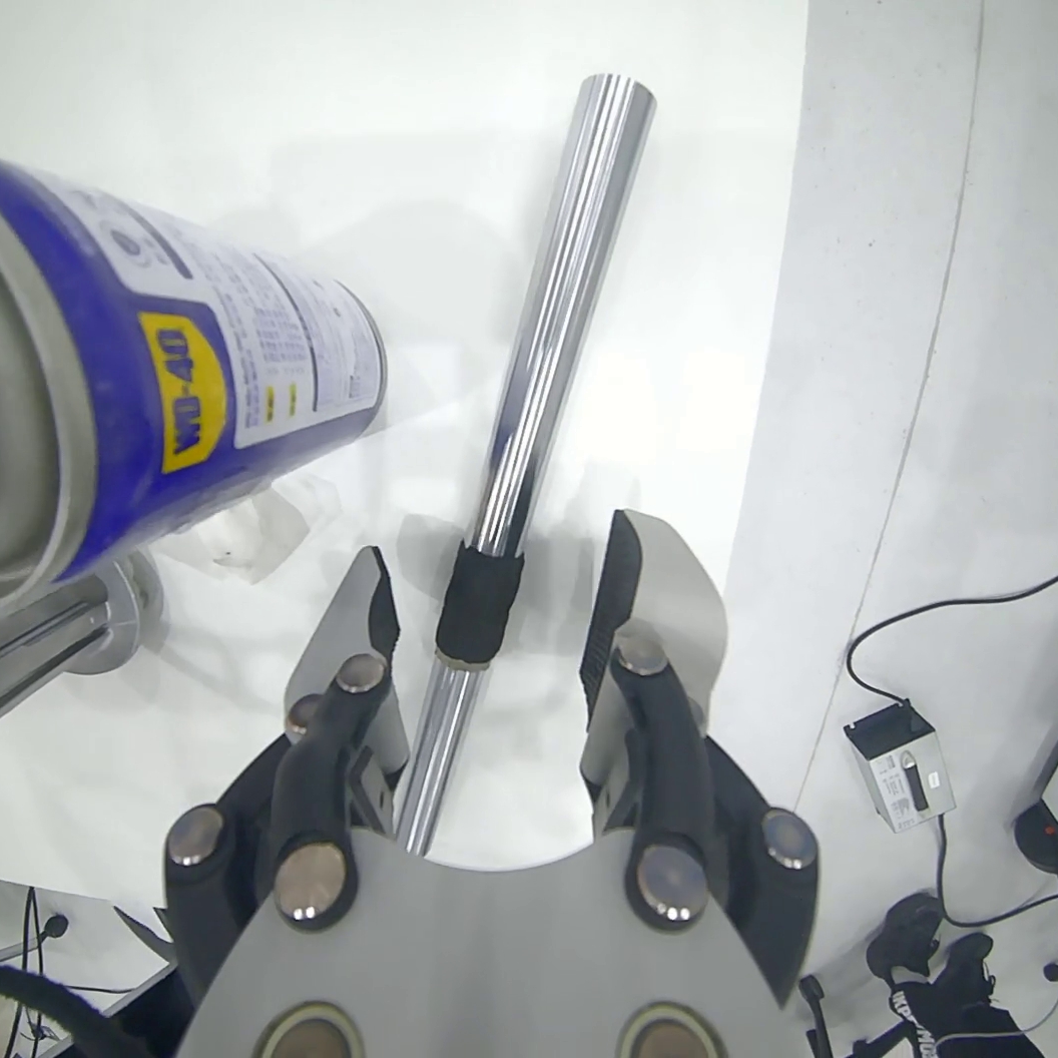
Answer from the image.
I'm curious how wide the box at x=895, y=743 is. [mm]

~133 mm

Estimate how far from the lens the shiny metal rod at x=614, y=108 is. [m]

~0.088 m

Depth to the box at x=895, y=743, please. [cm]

~75.8 cm

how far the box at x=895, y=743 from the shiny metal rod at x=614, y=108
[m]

~0.996 m

